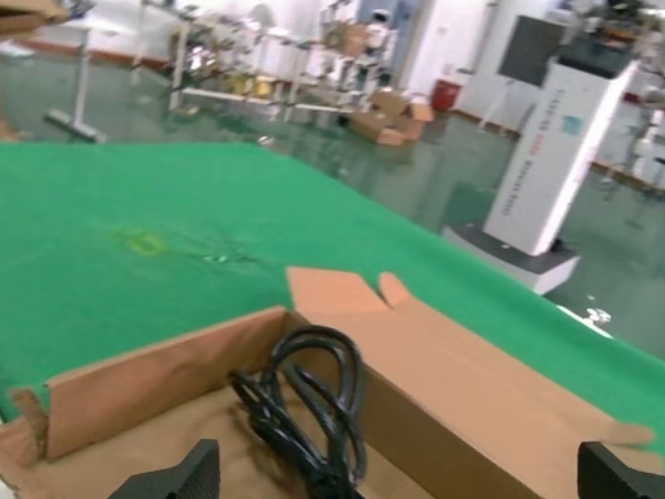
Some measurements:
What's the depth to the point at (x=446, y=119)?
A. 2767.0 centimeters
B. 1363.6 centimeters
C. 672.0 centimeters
C
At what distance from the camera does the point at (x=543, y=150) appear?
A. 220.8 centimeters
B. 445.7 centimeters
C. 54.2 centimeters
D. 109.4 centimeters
A
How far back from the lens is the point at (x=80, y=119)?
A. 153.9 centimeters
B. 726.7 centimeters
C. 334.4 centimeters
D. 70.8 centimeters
C
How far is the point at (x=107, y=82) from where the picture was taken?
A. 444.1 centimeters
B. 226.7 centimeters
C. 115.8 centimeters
A
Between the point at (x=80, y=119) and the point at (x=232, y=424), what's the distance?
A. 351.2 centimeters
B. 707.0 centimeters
A
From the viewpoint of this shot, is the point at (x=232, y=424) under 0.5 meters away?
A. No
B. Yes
B
